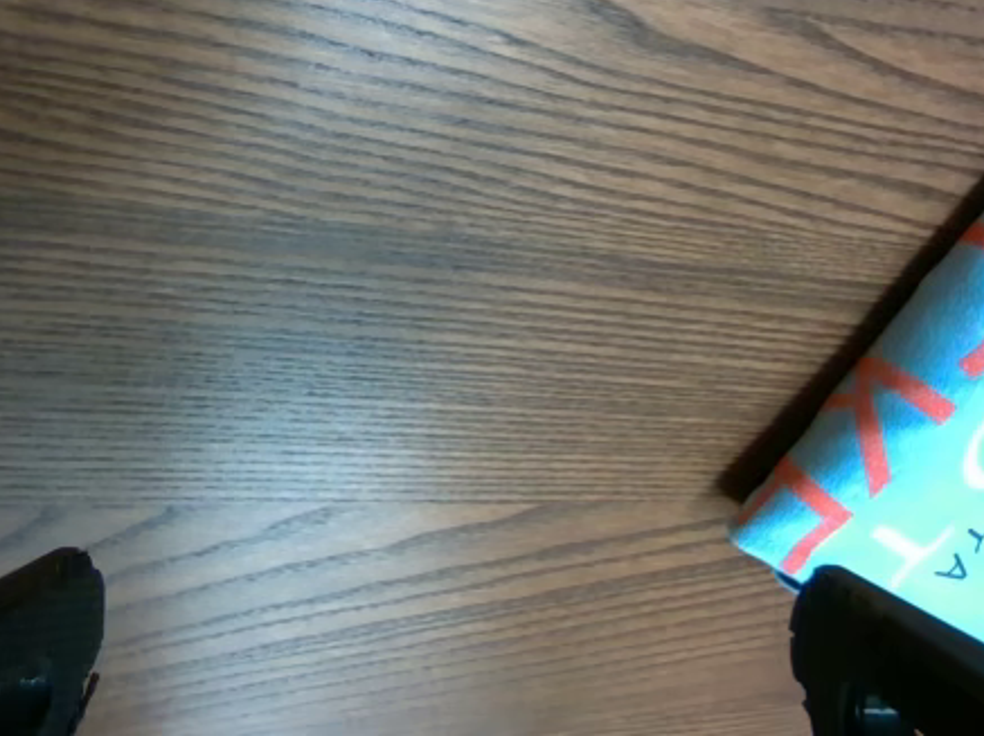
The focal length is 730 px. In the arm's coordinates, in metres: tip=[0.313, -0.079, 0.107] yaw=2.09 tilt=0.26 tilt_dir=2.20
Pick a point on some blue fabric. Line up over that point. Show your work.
Blue fabric: at (973, 476)
Going straight down, the gripper lands at: (340, 280)
Offset right in the picture ≈ 0.201 m
Offset up in the picture ≈ -0.071 m
Picture right, in the arm's axes = (cos(yaw), sin(yaw)) = (cos(2.09), sin(2.09)) = (-0.496, 0.868)
Picture up, in the arm's axes = (-sin(yaw), cos(yaw)) = (-0.868, -0.496)
Move = offset right × picture right + offset up × picture up = 0.201 × (-0.496, 0.868) + (-0.071) × (-0.868, -0.496) = (-0.038, 0.210) m
Target = tip + move = (0.313, -0.079) + (-0.038, 0.210) = (0.275, 0.131) m
Length of the move = √((-0.038)² + 0.210²) = 0.213 m
Lined up before moving (within 0.02 m)? 0.213 ≥ 0.02, so no
